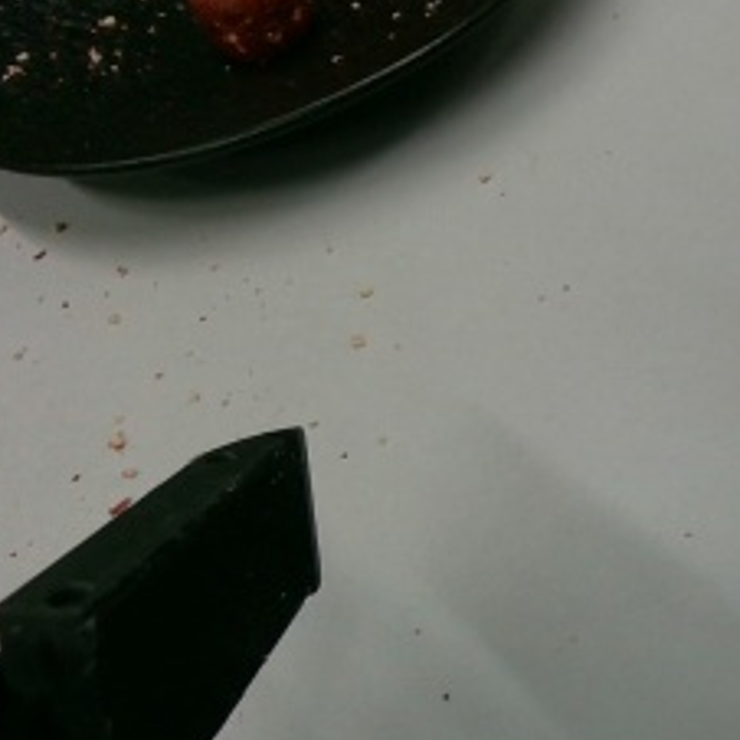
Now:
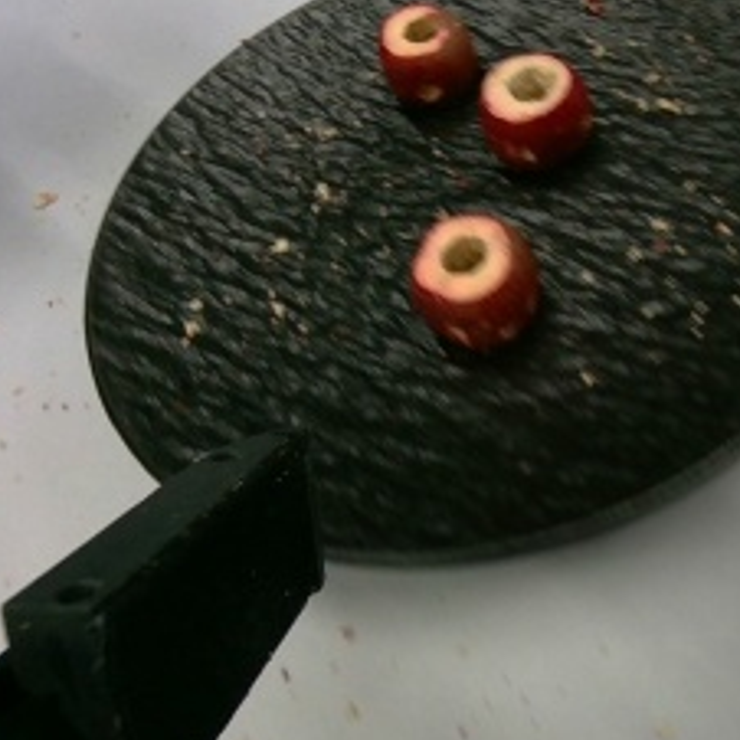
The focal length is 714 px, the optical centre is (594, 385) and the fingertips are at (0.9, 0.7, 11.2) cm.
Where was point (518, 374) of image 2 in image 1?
[287, 72]
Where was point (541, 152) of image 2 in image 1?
out of view
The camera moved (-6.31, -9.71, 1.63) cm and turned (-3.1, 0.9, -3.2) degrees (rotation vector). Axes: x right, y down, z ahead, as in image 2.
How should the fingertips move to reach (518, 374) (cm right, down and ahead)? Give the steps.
Same point in image 1: (287, 72)
Lens distortion: small
Corrected for the turn = (287, 72) rotated by (3.1, -0.9, 3.2) degrees = (285, 5)
Parallax in y = 5 - 374 = -369 px
Pixels from centre = 5 - 385 = -380 px
Depth = (focal length * move down - pixels from centre * move ahead) / parallax = (714 * (-9.71) - (-380) * 1.63) / (-369) = (-6932.94 - (-619.4)) / (-369) = -6313.54 / (-369) = 17.1 cm
Right of the camera = (x - centre x) * depth / focal length = (518 - 594) * 17.1 / 714 = -1.8 cm
Down from the camera = (y - centre y) * depth / focal length = (374 - 385) * 17.1 / 714 = -0.3 cm
From the fingertips = (right, down, depth) - fingertips = (-1.8, -0.3, 17.1) - (0.9, 0.7, 11.2) = (-2.7, -1.0, 5.9) cm
Is that point where the fingertips would close? no
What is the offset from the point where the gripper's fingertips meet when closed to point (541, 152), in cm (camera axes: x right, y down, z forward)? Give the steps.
Same point in image 1: out of view, so can't triangulate
Estimated depth: about 19.1 cm
Right of the camera = (x - centre x) * depth / focal length = (541 - 594) * 19.1 / 714 = -1.4 cm
Down from the camera = (y - centre y) * depth / focal length = (152 - 385) * 19.1 / 714 = -6.2 cm
From the fingertips = (right, down, depth) - fingertips = (-1.4, -6.2, 19.1) - (0.9, 0.7, 11.2) = (-2.3, -6.9, 7.9) cm
Is that point where the fingertips would close? no
